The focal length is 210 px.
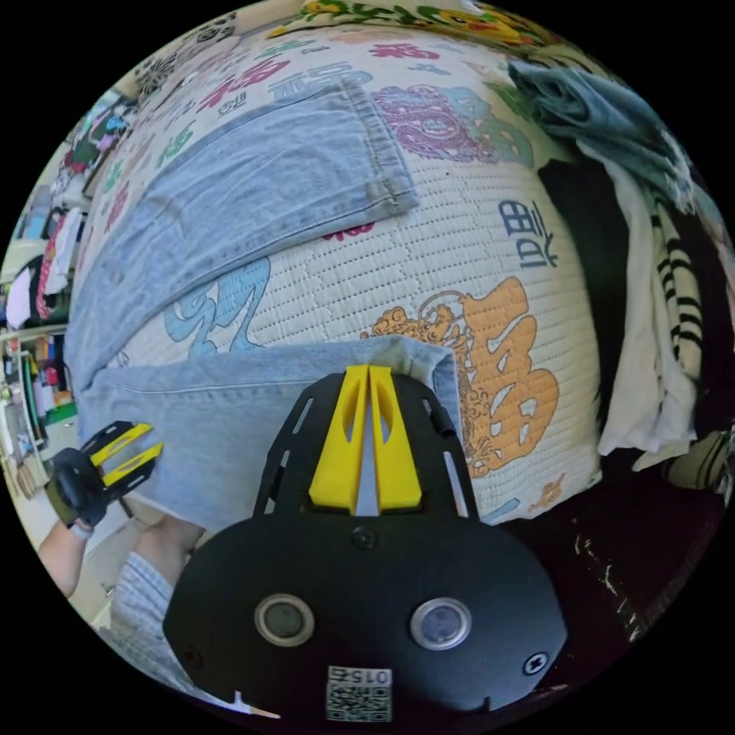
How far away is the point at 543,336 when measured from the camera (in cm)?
15.5

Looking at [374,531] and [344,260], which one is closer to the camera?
[374,531]

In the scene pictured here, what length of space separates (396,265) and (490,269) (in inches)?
3.14

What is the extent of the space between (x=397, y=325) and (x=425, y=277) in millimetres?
44

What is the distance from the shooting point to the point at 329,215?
0.148 meters

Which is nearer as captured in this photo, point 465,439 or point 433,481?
point 433,481

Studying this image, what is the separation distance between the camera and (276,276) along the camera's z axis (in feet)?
0.554

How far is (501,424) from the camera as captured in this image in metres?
0.171

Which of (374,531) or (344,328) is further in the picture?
(344,328)

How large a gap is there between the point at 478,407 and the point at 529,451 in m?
0.085

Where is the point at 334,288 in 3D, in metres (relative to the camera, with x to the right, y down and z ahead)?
(-0.025, -0.068, 0.166)

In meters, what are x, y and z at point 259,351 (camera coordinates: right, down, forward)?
(-0.093, -0.019, 0.176)

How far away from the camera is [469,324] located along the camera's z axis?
0.160 meters

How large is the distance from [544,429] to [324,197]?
0.299 metres

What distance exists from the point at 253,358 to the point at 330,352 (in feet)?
0.240

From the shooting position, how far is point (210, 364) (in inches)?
7.15

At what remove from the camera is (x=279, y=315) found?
0.174 metres

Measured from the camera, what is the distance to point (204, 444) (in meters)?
0.205

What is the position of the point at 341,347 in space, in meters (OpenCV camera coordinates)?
(-0.018, -0.019, 0.166)

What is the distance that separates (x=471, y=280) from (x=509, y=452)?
0.163 meters

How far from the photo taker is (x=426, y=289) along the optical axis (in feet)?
0.520
